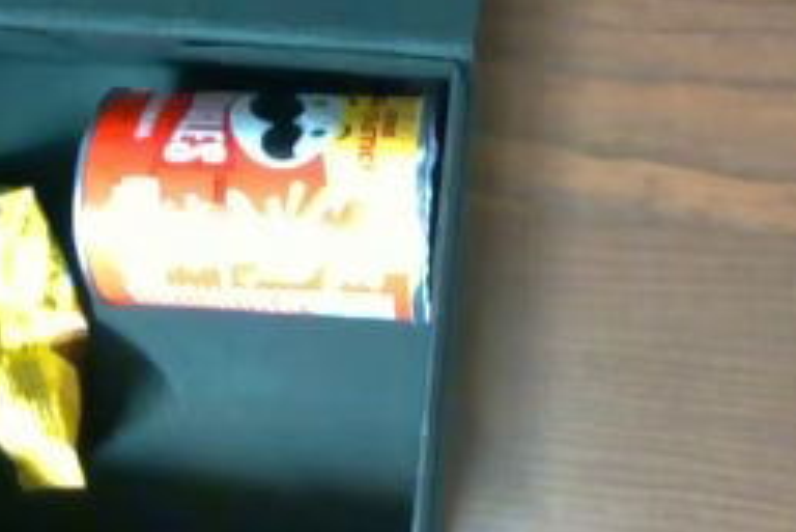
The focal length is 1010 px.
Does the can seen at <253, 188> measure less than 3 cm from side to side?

nope

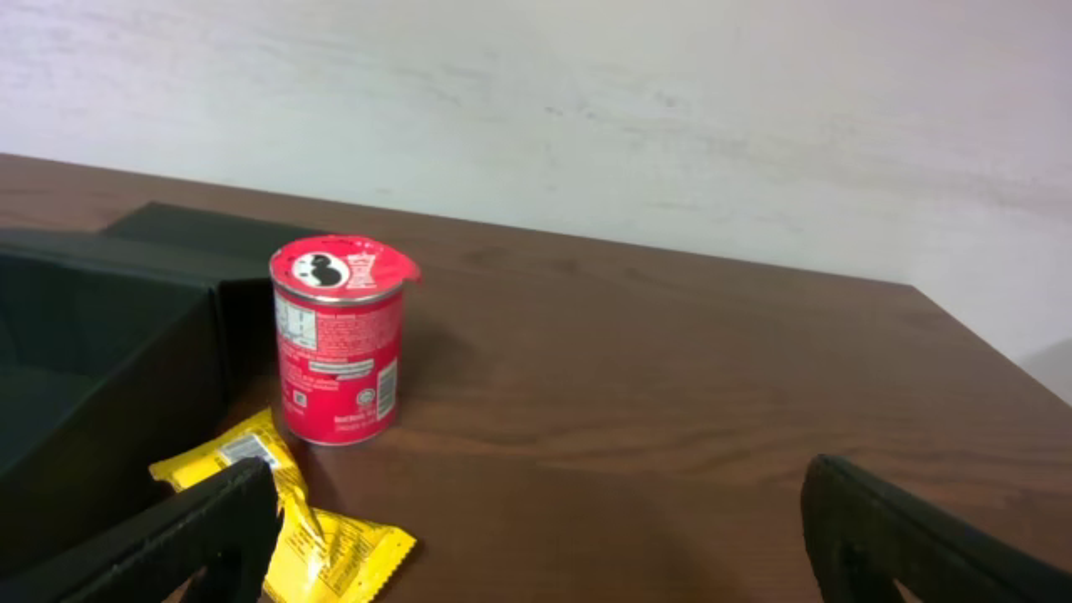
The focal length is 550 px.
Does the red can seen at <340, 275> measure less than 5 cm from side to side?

nope

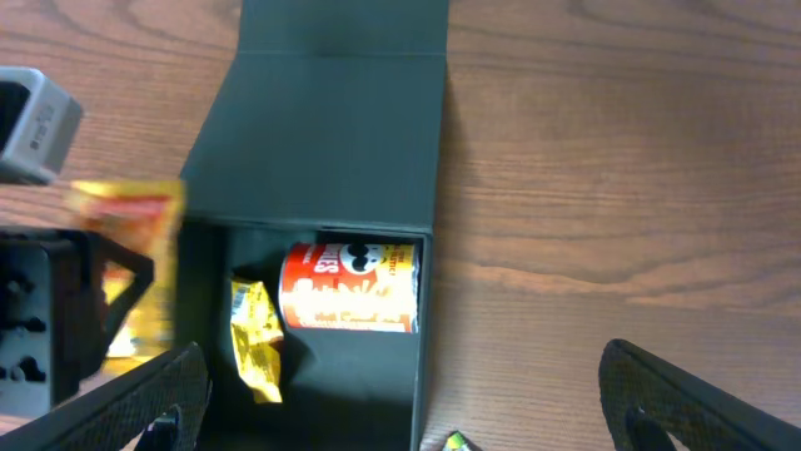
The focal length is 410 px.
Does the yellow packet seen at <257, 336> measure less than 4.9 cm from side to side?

yep

